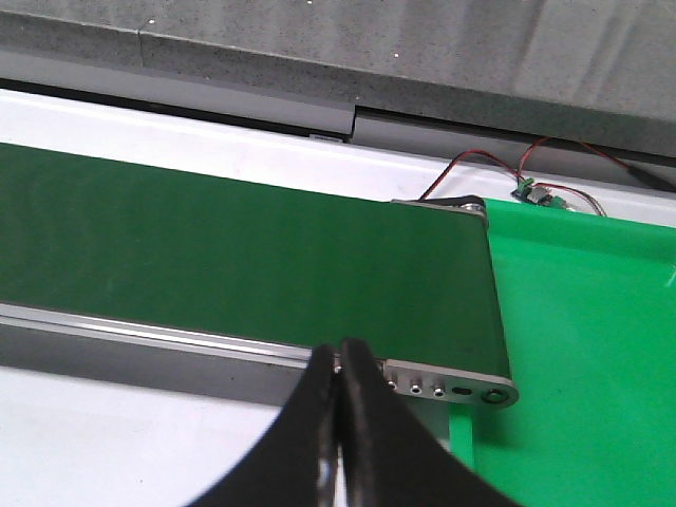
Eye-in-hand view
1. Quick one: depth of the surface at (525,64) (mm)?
About 573 mm
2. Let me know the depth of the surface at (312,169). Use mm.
About 545 mm
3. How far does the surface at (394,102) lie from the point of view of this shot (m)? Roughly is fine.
About 0.53 m
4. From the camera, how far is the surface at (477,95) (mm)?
About 519 mm
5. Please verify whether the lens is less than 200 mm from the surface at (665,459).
No
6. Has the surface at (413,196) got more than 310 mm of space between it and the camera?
Yes
